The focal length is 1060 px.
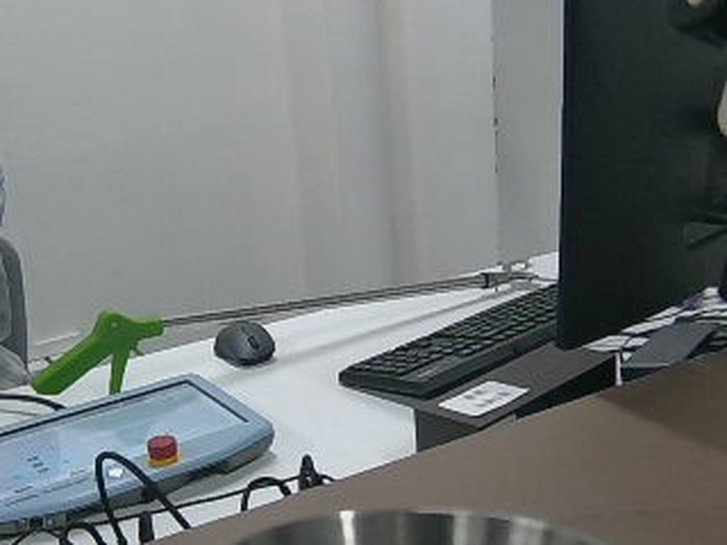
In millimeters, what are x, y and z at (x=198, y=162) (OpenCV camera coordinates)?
(-432, -287, 2798)

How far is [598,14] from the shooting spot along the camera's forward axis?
866mm

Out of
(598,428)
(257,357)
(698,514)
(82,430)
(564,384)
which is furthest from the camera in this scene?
(257,357)

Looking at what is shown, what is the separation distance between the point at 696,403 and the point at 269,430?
423mm

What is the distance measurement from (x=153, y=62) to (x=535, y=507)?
7.150 feet

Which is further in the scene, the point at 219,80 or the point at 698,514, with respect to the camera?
the point at 219,80

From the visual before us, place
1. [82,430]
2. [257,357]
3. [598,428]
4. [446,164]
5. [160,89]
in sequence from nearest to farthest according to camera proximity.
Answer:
[598,428]
[82,430]
[257,357]
[446,164]
[160,89]

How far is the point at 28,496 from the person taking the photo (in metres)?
0.959

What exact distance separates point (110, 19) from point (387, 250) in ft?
2.925

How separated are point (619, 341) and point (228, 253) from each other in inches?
71.89

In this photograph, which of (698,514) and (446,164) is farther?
(446,164)

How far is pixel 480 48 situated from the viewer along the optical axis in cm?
238.1

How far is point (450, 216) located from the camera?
2.569 m

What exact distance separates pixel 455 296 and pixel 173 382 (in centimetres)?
51.3

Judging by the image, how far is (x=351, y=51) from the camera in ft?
8.634

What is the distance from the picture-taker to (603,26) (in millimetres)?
873

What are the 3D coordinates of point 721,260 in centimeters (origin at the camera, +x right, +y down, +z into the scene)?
(36.2, -1.2, 108.9)

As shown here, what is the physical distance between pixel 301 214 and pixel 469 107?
714mm

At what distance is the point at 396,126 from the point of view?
104.64 inches

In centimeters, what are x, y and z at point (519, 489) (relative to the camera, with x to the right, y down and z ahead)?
(11.1, 15.4, 74.5)

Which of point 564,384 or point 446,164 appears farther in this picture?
point 446,164

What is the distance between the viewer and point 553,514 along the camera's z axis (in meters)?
0.704

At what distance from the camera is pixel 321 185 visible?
2895 millimetres
